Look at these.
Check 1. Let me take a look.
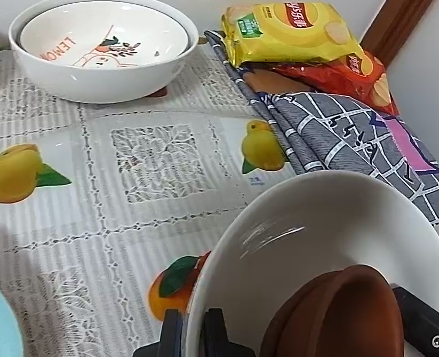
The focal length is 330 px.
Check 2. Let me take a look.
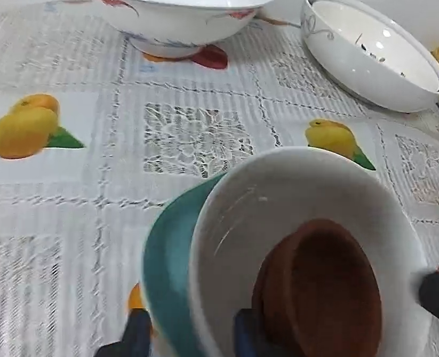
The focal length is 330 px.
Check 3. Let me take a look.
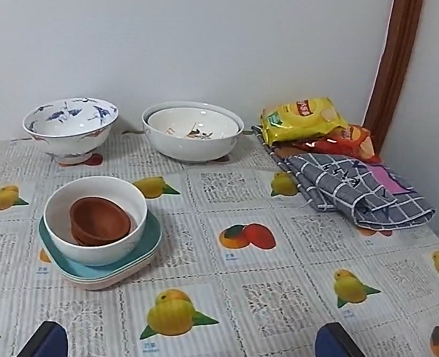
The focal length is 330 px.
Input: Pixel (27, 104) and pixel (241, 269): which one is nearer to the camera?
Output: Pixel (241, 269)
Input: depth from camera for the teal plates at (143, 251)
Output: 0.369 m
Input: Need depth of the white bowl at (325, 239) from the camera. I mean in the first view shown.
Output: 0.136 m
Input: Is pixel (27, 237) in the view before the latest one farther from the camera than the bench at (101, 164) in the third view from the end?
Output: No
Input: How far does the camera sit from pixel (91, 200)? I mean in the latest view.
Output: 0.372 m
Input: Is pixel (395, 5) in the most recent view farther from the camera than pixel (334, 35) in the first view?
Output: Yes
